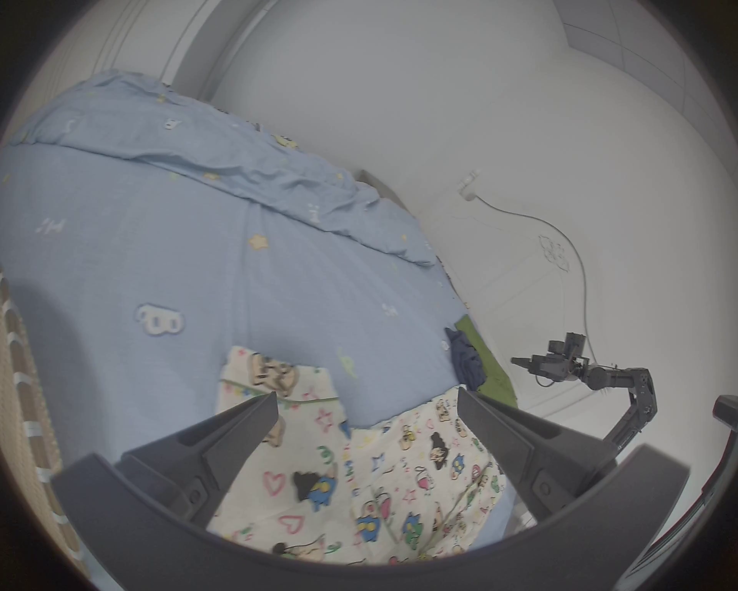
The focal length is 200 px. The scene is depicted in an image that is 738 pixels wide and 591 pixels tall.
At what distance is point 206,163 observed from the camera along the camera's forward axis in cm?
26.6

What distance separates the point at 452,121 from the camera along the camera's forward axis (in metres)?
1.174

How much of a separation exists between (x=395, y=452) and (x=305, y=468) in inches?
5.49

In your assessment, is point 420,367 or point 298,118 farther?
point 298,118

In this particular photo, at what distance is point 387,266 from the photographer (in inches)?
23.48

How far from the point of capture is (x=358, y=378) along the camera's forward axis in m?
0.286

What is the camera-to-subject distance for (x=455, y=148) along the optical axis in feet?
3.961

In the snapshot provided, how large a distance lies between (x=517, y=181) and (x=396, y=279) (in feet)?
3.414

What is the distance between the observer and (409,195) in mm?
1528

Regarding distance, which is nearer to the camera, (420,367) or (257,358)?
(257,358)

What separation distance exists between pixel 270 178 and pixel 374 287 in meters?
0.334

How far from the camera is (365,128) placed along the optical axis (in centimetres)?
112.6

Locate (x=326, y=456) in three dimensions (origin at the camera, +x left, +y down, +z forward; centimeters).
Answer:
(4.5, 17.1, 17.4)

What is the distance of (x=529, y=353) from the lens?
0.796m

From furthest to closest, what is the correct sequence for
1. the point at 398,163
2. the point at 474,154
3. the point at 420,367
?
the point at 398,163, the point at 474,154, the point at 420,367

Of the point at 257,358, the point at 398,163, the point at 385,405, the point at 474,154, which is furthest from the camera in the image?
the point at 398,163

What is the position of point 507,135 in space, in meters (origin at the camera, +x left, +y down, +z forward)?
(-0.924, -1.060, 0.923)

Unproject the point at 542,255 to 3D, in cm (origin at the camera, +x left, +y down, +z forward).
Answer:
(-86.9, -20.2, 79.0)

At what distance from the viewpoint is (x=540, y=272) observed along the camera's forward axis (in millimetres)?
794

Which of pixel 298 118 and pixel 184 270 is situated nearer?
pixel 184 270

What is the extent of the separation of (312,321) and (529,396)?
1.089 meters

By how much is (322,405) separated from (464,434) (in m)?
0.356

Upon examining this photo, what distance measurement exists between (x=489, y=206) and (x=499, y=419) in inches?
50.75
